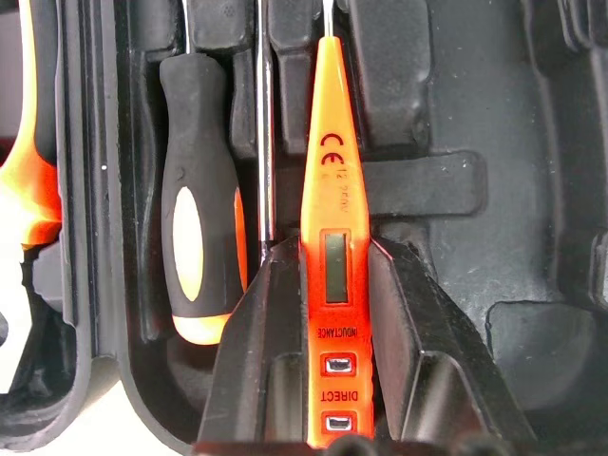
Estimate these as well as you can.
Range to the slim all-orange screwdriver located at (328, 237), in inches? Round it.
Around 4in
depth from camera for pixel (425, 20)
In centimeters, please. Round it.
Around 10cm
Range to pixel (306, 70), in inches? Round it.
Around 4in
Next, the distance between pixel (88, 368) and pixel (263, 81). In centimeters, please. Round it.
Around 10cm
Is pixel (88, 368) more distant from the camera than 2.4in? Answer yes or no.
Yes
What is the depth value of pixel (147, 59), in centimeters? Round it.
Around 11cm
